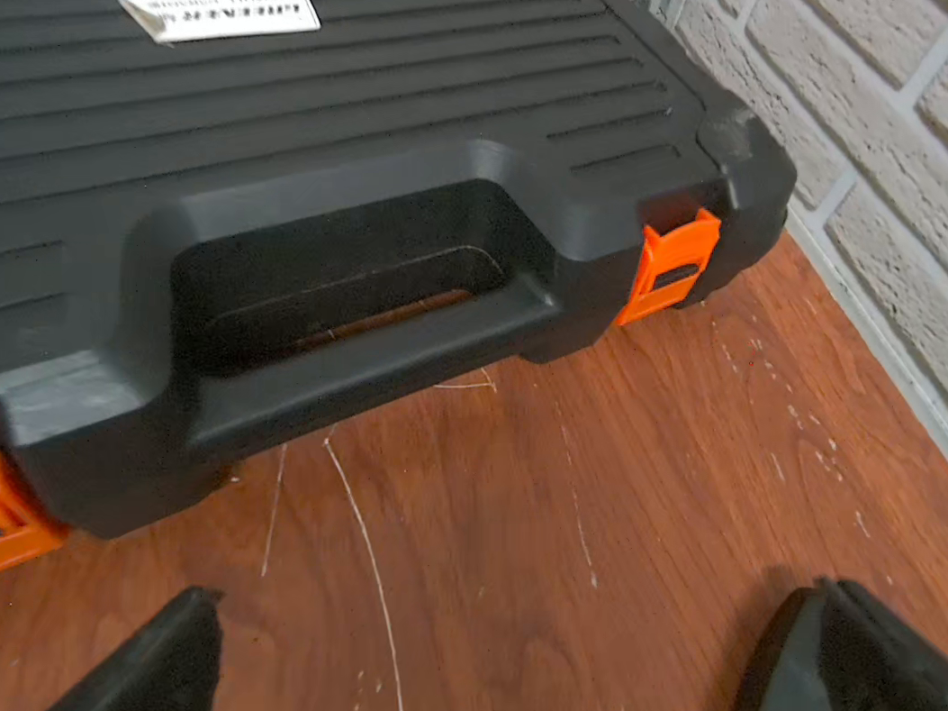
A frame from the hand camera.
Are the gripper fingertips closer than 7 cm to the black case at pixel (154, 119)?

no

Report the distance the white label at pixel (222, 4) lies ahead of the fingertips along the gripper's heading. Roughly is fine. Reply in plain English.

In the pointing direction, the distance still to close between the jaws and the white label at pixel (222, 4) is 16 cm.

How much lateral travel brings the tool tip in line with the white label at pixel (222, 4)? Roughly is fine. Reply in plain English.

The lateral move that lines the hand up with the white label at pixel (222, 4) is 11 cm to the left.

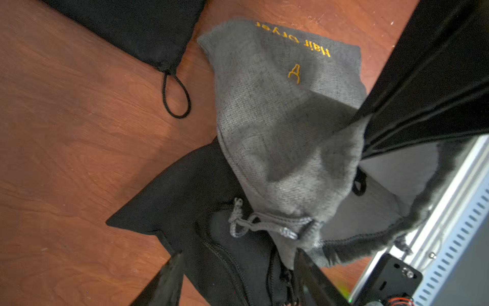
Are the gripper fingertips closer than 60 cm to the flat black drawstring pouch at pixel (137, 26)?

yes

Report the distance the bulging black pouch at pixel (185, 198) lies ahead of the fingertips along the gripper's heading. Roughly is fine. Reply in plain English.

In the pointing direction, the distance still to close between the jaws and the bulging black pouch at pixel (185, 198) is 11 cm.

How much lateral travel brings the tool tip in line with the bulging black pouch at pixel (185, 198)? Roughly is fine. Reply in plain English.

The lateral move that lines the hand up with the bulging black pouch at pixel (185, 198) is 7 cm to the left.

